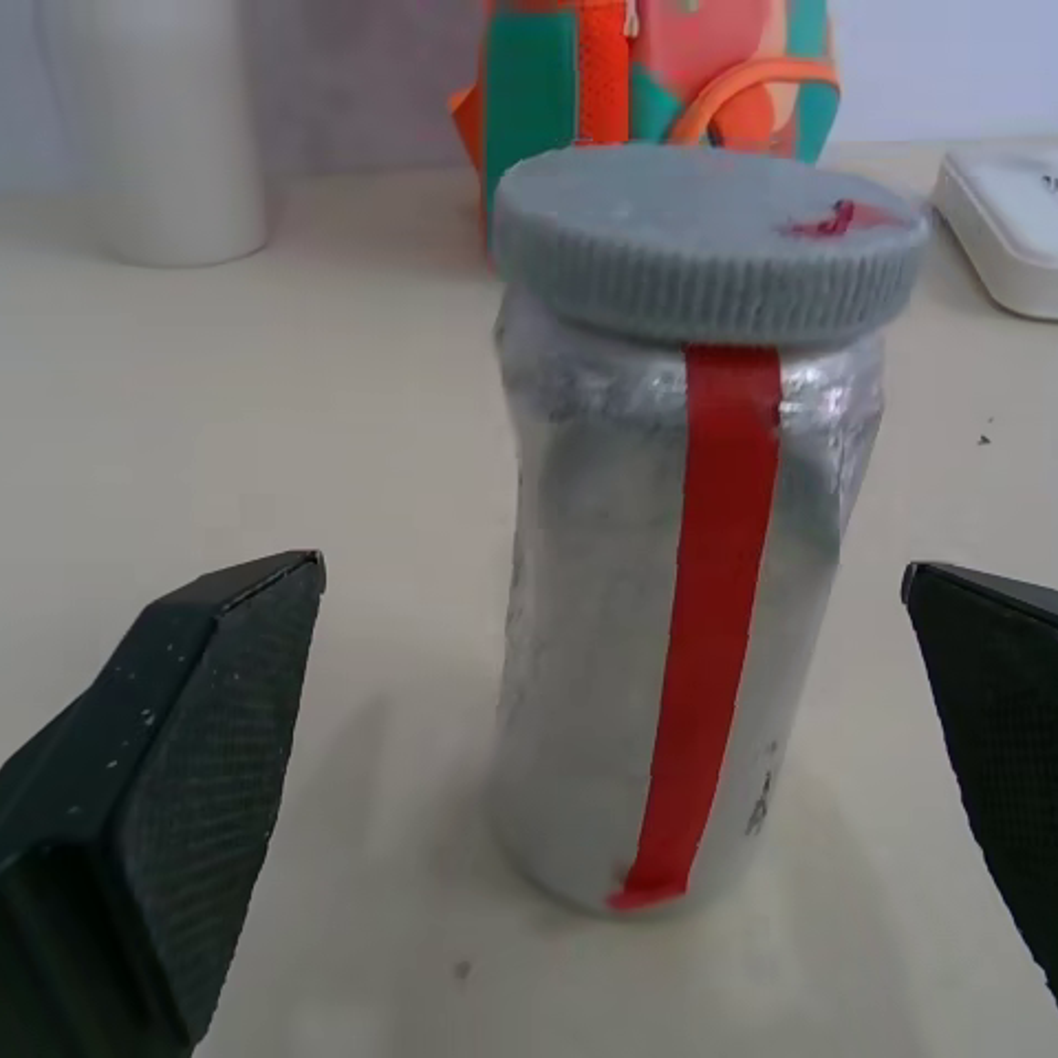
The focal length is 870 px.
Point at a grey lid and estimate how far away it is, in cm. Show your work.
Location: (708, 239)
Edges: (494, 235), (923, 259)
Apparent span = √((923 − 494)² + (259 − 235)²) = 430 px
True span ≈ 4.3 cm
Distance = focal length × true span / apparent span = 870 × 4.3 / 430 = 8.7 cm
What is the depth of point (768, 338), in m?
0.081
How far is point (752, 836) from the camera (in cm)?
13.3
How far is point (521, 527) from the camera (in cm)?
10.7
